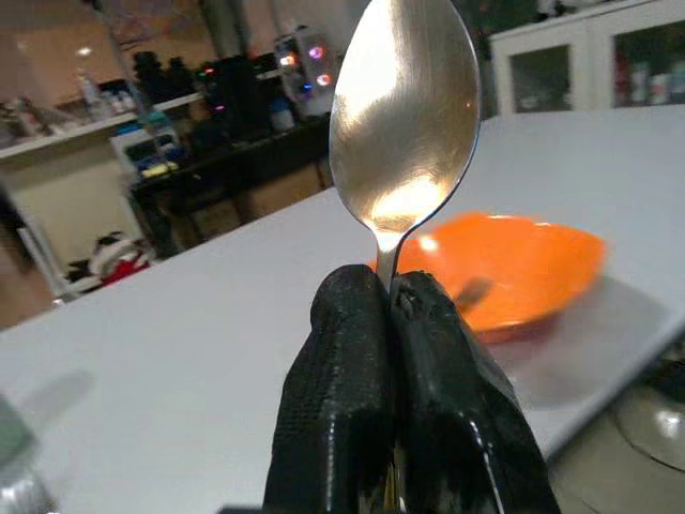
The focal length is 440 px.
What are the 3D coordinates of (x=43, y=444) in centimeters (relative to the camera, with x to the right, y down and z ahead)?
(-28.3, 17.6, 40.4)

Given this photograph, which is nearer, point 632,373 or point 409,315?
point 409,315

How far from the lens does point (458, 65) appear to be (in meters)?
0.101

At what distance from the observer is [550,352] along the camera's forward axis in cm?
33.3

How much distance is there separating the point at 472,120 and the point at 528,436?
69 mm

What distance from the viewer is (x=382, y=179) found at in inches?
4.38

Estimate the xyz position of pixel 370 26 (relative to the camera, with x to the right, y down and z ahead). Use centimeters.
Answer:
(0.7, -5.9, 11.0)

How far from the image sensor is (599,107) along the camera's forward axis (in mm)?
1242

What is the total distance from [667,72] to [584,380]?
1.175 meters

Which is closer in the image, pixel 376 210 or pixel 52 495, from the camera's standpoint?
pixel 376 210

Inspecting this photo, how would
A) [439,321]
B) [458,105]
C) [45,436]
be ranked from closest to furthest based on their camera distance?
[439,321]
[458,105]
[45,436]

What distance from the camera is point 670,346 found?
313mm

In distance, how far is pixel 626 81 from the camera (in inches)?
46.79

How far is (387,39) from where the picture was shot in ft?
0.355

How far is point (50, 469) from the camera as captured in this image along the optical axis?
14.59 inches

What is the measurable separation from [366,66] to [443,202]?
4.1 cm

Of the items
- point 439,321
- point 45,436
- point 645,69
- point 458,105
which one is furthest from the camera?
point 645,69

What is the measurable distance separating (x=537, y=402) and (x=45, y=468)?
40.9 centimetres

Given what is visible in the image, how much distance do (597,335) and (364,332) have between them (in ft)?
1.097

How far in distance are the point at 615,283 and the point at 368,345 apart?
39.5 cm

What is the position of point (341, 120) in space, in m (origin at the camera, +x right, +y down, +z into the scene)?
(-0.001, -0.037, 0.118)

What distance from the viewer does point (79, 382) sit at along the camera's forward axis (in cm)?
48.4

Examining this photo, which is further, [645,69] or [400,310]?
[645,69]
